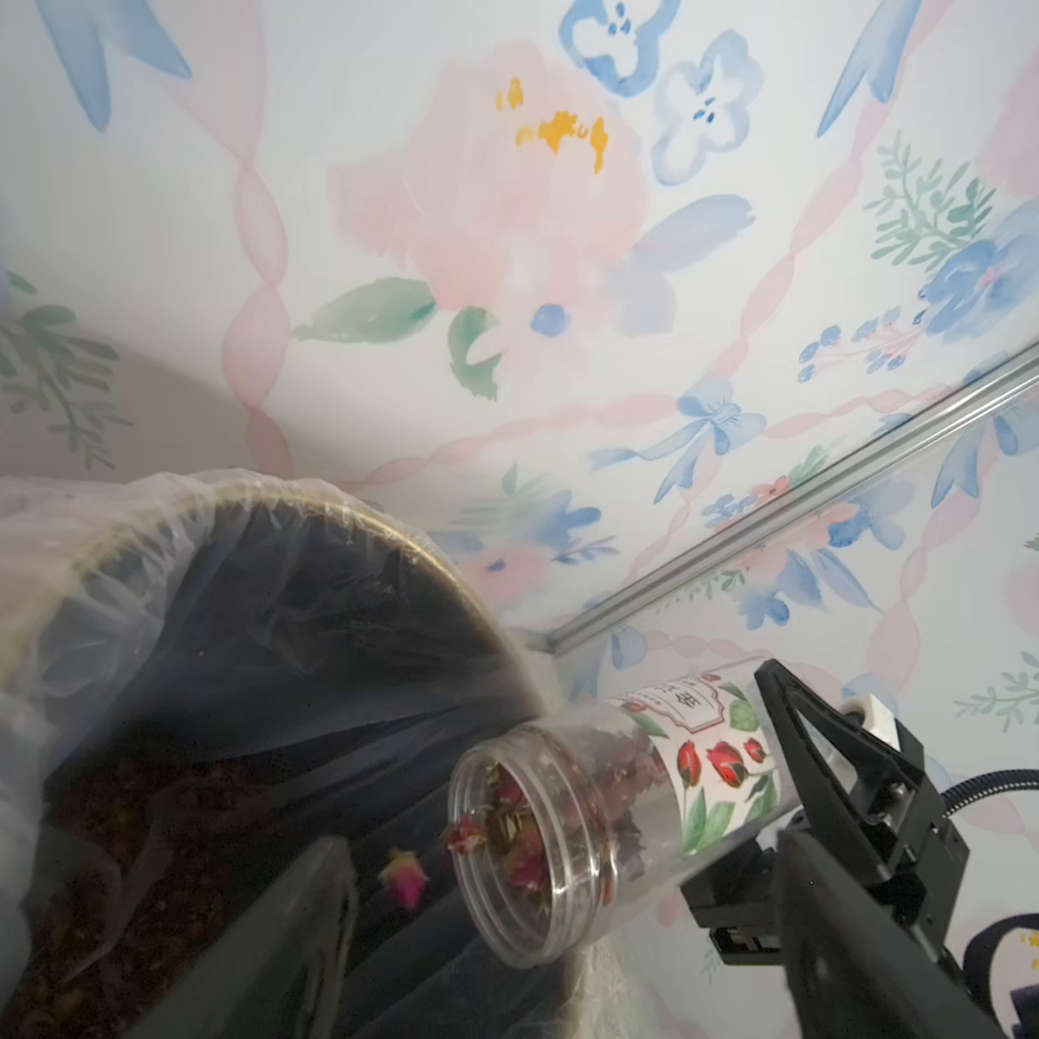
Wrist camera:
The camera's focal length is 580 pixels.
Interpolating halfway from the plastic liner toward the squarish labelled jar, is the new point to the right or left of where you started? right
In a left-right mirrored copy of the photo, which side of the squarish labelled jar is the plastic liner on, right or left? right
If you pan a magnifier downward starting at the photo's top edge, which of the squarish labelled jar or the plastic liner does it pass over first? the plastic liner
